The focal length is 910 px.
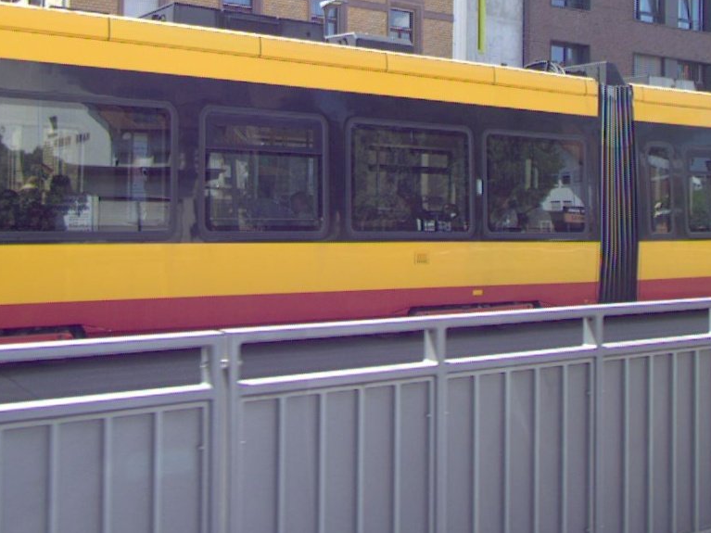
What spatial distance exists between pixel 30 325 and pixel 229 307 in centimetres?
206

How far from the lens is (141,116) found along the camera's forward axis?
11.2 m

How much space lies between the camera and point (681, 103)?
1365cm

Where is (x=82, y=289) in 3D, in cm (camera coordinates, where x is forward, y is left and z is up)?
(831, 254, -21)

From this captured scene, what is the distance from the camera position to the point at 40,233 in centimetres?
799

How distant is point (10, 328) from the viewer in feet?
26.0

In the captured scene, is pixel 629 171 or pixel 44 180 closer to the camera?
pixel 44 180

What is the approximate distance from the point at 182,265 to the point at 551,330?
4769 mm

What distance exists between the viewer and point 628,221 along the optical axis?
42.9ft

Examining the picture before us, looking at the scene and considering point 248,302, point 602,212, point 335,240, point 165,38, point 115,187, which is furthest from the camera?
point 602,212

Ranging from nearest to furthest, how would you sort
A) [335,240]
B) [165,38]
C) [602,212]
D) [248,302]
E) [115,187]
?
[165,38]
[248,302]
[335,240]
[115,187]
[602,212]

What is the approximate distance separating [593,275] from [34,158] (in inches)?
294

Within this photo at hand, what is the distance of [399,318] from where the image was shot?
35.4 ft

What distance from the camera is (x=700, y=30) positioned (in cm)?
3847

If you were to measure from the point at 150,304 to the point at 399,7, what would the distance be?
83.0ft

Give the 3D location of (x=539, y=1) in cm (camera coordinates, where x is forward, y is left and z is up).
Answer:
(3274, -653, 914)

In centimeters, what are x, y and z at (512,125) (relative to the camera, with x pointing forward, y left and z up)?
(1153, -194, 170)

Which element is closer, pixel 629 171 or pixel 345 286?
pixel 345 286

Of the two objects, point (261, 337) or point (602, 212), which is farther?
point (602, 212)

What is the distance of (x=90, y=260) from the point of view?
8360 mm

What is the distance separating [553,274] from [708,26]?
3081cm

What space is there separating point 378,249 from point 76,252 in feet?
11.5

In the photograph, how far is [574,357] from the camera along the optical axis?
9.53 metres
